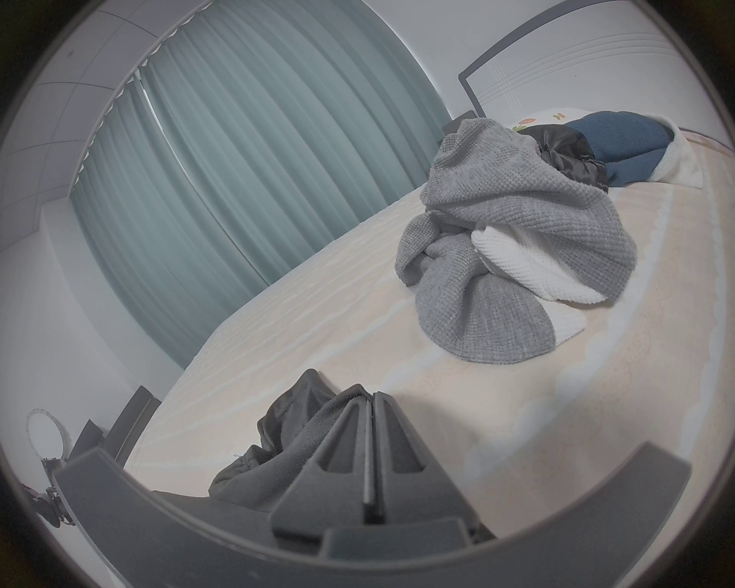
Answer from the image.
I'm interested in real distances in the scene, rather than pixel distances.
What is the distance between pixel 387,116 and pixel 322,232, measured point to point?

Somewhere around 35.6 inches.

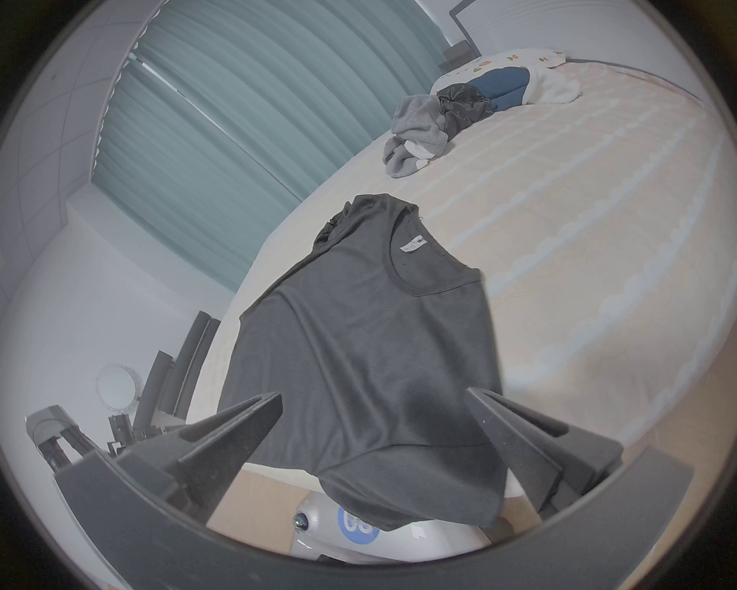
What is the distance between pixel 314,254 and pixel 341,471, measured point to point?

Somewhere around 15.7 inches.

